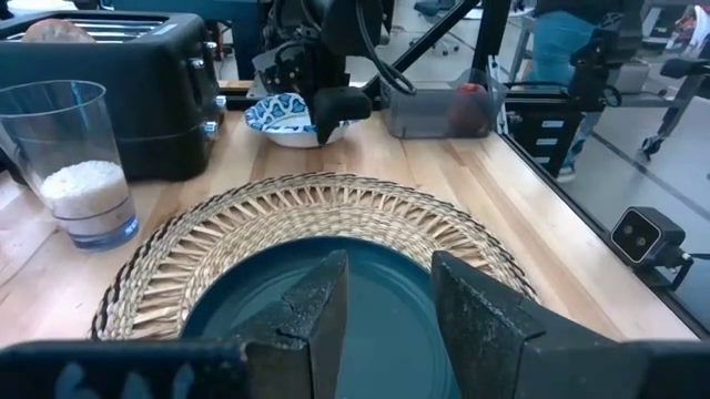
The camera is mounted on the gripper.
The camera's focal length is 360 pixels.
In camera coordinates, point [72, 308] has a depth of 11.7 in.
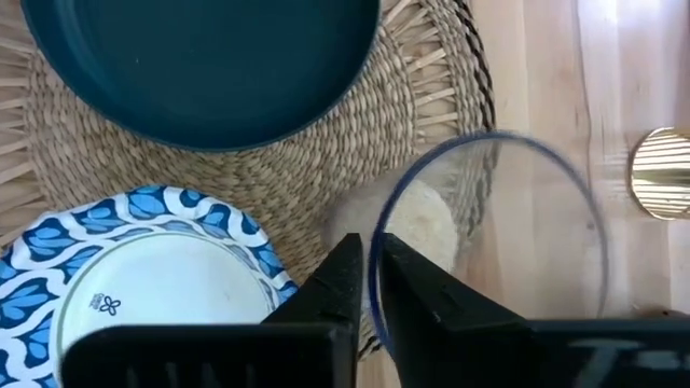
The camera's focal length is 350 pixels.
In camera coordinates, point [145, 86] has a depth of 8.5 in.
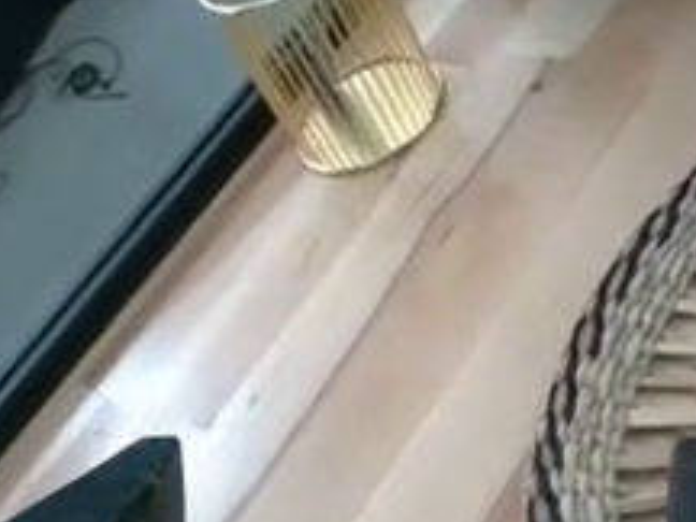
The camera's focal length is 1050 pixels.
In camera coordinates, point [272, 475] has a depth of 15.9 in.
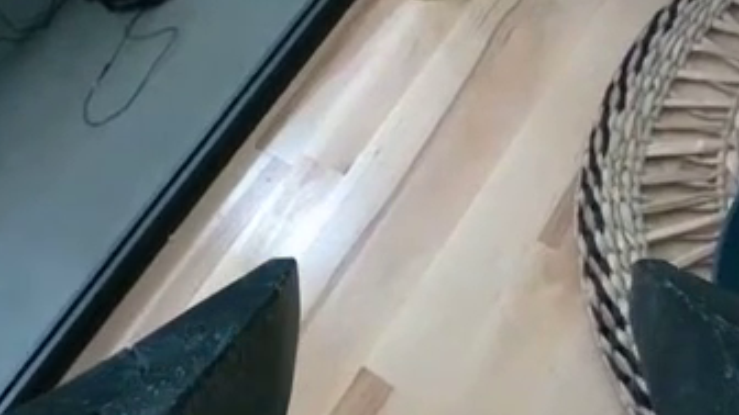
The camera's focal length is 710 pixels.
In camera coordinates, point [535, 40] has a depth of 16.2 in.
